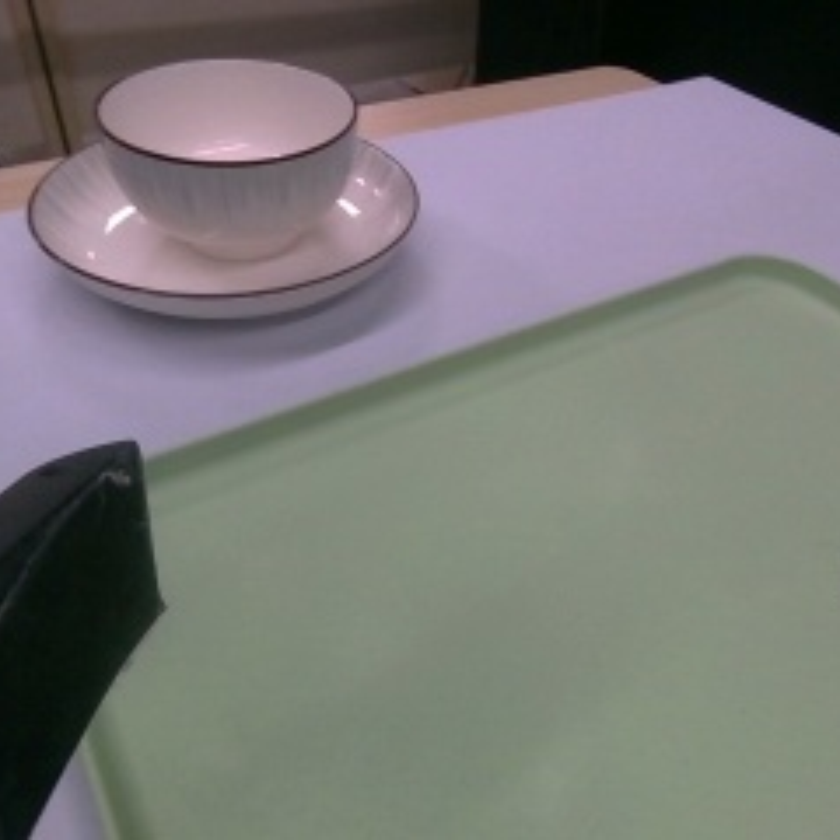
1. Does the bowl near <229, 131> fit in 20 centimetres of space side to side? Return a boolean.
true
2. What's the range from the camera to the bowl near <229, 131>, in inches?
roughly 15.0 inches
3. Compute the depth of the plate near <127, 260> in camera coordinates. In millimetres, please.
roughly 356 millimetres
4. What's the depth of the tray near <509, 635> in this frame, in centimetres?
roughly 22.8 centimetres
